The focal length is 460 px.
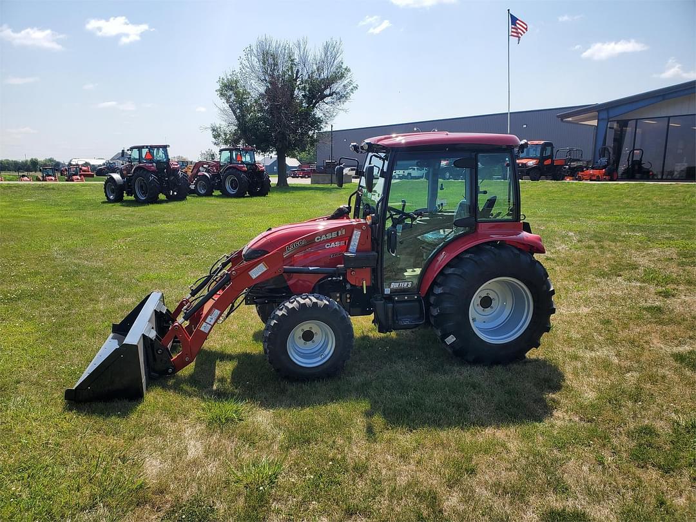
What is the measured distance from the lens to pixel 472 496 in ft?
9.66

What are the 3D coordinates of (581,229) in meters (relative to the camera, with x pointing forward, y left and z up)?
(11.90, -6.02, 0.82)

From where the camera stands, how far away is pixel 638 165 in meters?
25.2

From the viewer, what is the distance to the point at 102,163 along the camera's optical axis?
6153 cm

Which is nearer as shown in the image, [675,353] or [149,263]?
[675,353]

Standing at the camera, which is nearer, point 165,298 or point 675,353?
point 675,353

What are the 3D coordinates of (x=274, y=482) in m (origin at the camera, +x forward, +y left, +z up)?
(3.06, 0.48, -1.47)

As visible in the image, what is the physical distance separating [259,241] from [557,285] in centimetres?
514

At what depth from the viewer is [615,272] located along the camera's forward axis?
26.2ft

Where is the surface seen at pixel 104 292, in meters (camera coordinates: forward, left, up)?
(7.17, 3.79, -0.50)

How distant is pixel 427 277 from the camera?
15.1 ft

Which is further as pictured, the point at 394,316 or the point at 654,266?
the point at 654,266

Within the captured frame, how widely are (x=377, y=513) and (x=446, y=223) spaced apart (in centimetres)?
280

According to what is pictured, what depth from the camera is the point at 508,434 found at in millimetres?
3574

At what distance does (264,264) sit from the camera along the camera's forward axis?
4.47m

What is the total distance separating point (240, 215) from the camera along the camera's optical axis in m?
16.7

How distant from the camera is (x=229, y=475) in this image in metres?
3.12

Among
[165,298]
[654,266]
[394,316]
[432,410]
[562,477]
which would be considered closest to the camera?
[562,477]

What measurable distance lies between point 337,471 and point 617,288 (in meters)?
5.91

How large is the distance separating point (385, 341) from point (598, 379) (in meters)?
2.19

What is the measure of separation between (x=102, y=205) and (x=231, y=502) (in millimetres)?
19347

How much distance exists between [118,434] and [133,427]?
0.11m

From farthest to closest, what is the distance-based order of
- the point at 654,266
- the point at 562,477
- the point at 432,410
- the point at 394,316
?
the point at 654,266
the point at 394,316
the point at 432,410
the point at 562,477
